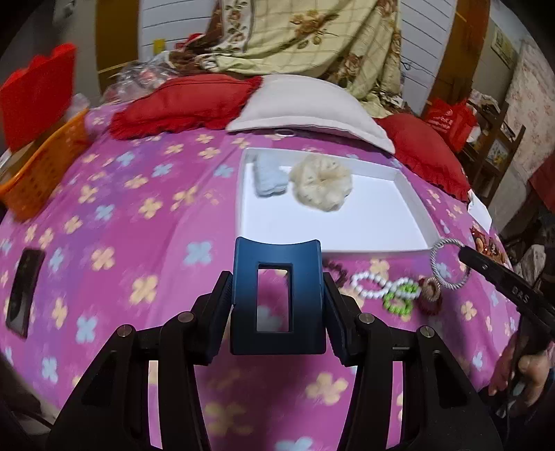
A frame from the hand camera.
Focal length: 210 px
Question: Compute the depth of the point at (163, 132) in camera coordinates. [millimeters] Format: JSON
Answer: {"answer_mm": 426}

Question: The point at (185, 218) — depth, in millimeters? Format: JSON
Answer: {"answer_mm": 285}

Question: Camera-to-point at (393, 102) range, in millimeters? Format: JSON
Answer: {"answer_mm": 875}

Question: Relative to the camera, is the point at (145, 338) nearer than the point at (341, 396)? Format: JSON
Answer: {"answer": true}

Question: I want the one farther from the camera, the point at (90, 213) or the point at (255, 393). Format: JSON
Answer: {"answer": "point at (90, 213)"}

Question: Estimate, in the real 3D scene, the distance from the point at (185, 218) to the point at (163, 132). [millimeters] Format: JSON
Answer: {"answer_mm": 291}

